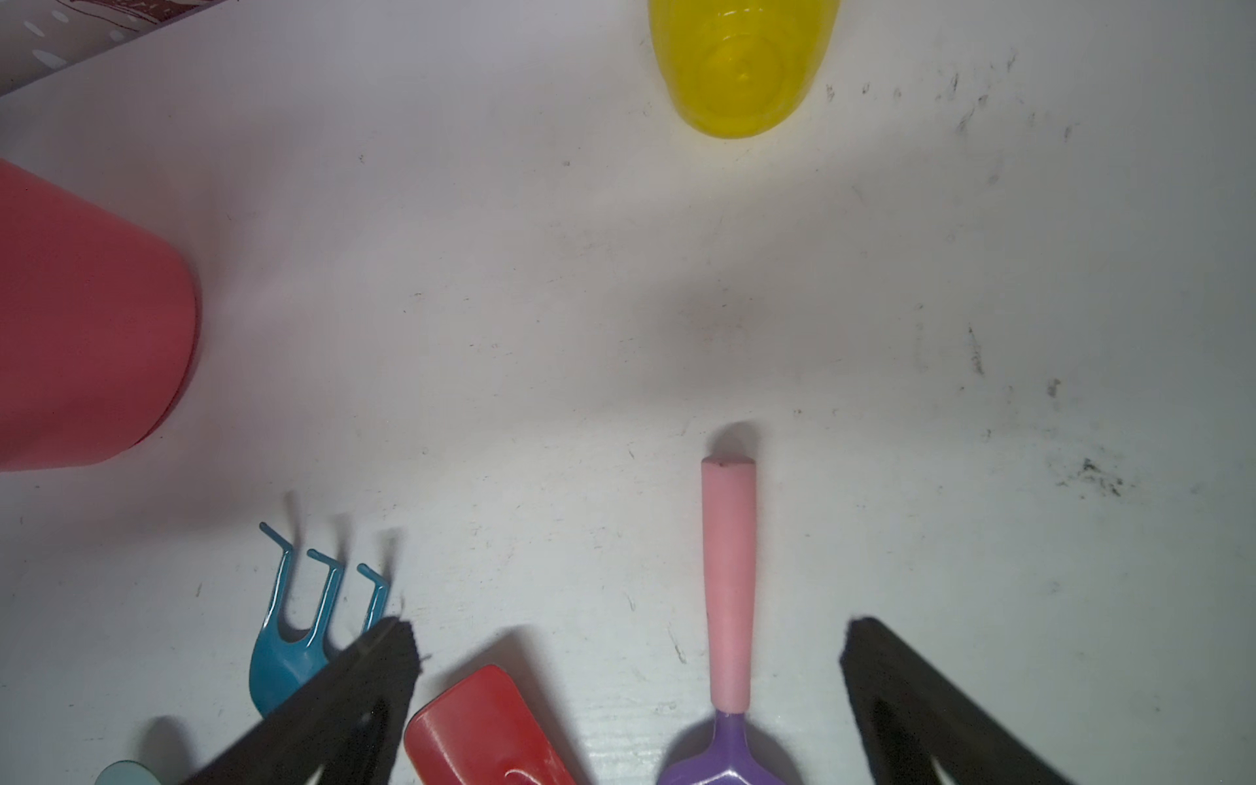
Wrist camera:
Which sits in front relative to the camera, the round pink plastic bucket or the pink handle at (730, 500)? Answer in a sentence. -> Of the pink handle at (730, 500) and the round pink plastic bucket, the one nearer the lens is the pink handle.
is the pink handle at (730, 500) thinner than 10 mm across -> no
